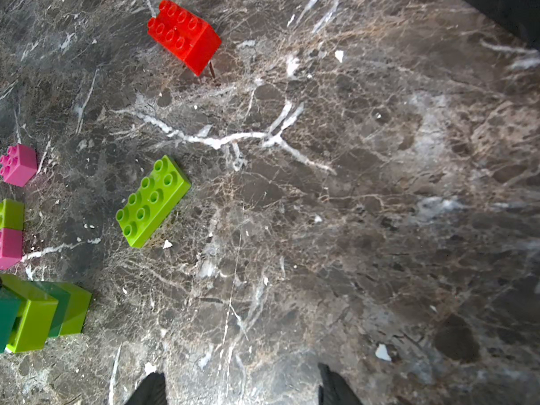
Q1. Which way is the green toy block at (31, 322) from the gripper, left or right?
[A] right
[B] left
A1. [B] left

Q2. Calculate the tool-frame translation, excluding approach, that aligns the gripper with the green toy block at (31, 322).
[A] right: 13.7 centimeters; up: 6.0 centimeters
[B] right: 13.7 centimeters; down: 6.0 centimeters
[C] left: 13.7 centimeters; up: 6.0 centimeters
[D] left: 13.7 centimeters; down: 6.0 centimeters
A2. [D] left: 13.7 centimeters; down: 6.0 centimeters

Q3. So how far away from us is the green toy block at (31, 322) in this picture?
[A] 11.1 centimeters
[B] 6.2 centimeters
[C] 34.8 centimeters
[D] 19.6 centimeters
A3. [D] 19.6 centimeters

